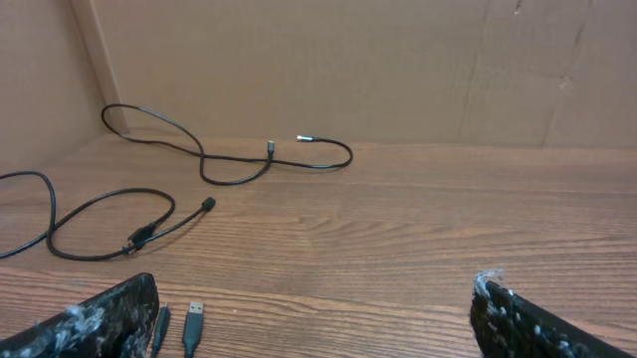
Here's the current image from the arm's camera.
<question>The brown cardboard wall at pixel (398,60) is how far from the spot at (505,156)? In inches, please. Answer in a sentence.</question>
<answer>From the spot at (505,156) to the brown cardboard wall at pixel (398,60) it is 9.6 inches.</answer>
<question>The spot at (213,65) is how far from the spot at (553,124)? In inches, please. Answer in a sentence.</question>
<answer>From the spot at (553,124) to the spot at (213,65) it is 24.3 inches.</answer>
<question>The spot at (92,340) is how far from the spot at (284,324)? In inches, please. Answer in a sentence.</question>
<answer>From the spot at (284,324) to the spot at (92,340) it is 8.9 inches.</answer>
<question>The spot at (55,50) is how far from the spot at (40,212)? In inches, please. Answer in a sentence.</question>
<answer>From the spot at (40,212) to the spot at (55,50) it is 12.8 inches.</answer>
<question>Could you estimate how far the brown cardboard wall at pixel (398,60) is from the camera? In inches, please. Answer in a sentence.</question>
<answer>In this image, the depth of the brown cardboard wall at pixel (398,60) is roughly 21.4 inches.</answer>
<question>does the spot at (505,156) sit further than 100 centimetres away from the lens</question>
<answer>no</answer>
